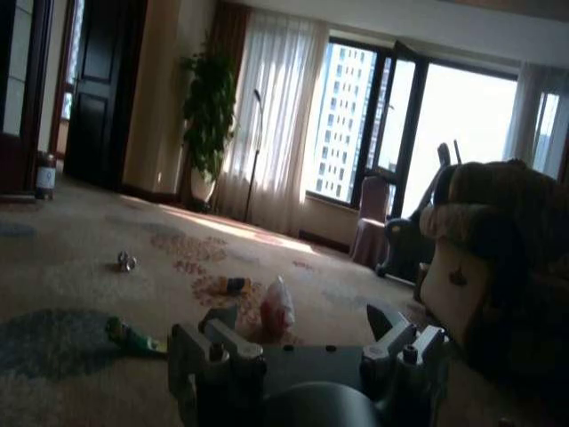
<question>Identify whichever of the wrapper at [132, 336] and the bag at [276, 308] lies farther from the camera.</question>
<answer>The bag is further.</answer>
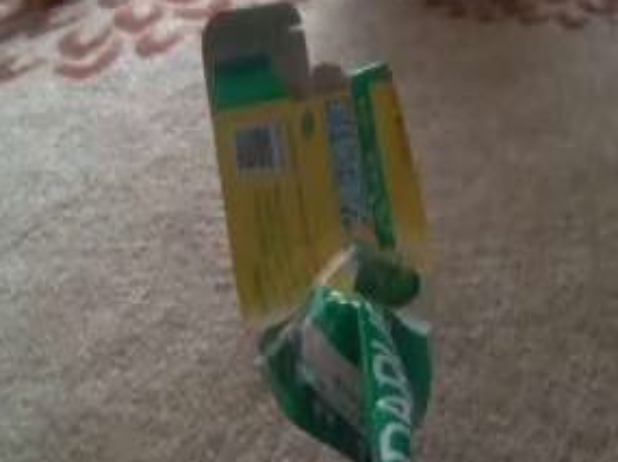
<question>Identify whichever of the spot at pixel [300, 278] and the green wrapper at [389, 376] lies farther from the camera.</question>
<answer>The spot at pixel [300, 278] is further.</answer>
